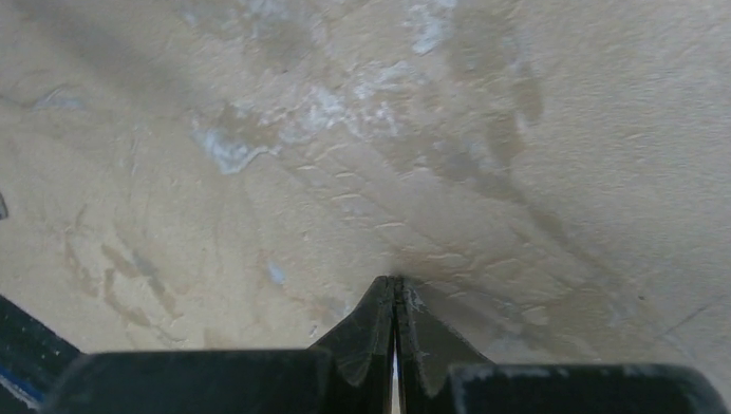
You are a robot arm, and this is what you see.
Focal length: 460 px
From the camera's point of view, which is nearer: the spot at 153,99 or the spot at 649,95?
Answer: The spot at 649,95
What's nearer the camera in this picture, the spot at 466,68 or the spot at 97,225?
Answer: The spot at 466,68
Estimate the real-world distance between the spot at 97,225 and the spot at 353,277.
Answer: 0.112 metres
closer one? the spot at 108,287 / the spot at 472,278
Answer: The spot at 472,278
